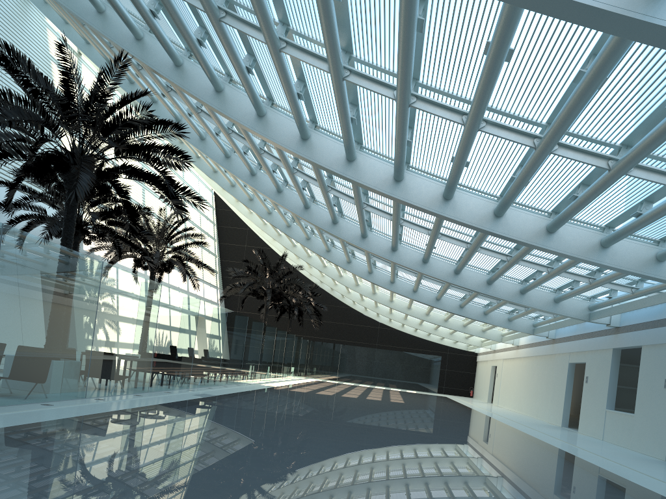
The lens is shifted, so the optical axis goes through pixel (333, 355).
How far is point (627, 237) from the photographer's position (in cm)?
1002

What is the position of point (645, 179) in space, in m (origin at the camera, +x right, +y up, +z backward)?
(3.92, 2.21, -7.12)

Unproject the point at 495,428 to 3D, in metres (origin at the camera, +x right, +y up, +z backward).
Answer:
(4.64, -2.10, -16.20)

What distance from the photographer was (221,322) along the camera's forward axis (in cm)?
1878

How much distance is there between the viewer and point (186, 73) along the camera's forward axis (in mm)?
10781

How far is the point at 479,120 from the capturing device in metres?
7.00

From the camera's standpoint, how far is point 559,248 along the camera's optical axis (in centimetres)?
1003

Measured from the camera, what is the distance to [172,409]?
36.9 feet

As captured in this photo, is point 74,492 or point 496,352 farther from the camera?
point 496,352

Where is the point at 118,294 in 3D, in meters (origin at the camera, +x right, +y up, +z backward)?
(-4.39, 1.25, -11.59)

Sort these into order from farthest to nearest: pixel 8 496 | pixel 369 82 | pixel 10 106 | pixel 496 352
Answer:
pixel 496 352 > pixel 10 106 > pixel 369 82 > pixel 8 496

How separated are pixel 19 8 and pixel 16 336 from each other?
17.6 m

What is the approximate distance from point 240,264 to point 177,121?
2531cm

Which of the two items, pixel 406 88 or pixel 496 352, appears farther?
pixel 496 352

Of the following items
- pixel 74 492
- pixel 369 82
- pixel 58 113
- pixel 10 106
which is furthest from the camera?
pixel 58 113

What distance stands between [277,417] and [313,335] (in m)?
29.7

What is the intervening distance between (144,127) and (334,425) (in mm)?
7148

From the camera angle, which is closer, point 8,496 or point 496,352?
point 8,496

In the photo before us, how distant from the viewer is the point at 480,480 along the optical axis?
24.3 feet

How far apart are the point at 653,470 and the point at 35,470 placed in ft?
33.5

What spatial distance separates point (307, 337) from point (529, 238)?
105 ft

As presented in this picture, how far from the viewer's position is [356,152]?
10.4 metres

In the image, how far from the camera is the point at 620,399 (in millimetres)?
17472
